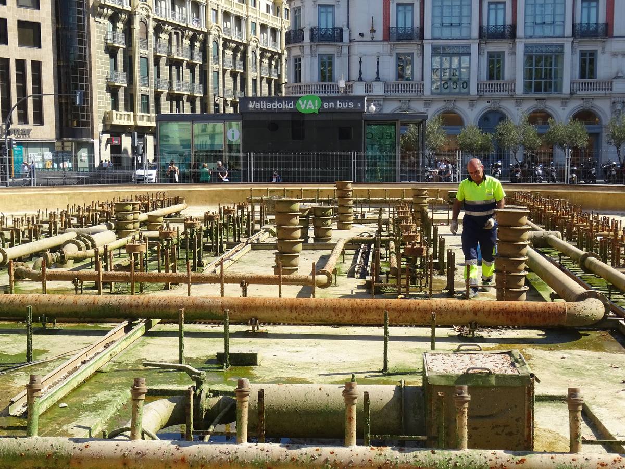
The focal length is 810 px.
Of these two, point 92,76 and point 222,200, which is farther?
point 92,76

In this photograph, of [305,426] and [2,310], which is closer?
[305,426]

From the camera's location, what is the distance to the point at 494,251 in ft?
40.1

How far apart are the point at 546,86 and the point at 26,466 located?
57.1m

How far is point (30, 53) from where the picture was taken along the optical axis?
2440 inches

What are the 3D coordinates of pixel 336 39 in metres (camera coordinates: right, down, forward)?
(1.78, -14.29, 59.62)

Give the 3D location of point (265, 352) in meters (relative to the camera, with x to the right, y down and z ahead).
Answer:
(-0.53, 1.33, 9.20)

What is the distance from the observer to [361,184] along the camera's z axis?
1216 inches

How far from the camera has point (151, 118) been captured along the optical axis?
2820 inches

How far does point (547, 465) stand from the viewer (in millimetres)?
4996

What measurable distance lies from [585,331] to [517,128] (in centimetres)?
4626

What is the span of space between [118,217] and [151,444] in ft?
47.2

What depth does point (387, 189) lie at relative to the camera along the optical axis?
29453 mm

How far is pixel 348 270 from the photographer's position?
15219 millimetres

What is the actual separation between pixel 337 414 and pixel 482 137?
49018mm

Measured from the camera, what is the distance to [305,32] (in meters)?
60.0

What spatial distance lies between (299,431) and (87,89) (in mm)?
63051

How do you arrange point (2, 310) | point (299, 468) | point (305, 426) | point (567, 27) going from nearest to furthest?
1. point (299, 468)
2. point (305, 426)
3. point (2, 310)
4. point (567, 27)

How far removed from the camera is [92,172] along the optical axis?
34.2 metres

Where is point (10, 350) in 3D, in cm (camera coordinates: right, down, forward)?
(-346, 133, 928)

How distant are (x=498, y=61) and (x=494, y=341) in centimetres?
5192

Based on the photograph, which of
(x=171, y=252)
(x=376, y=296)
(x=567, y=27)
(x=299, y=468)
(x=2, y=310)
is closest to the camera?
(x=299, y=468)

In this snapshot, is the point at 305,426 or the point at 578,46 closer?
the point at 305,426
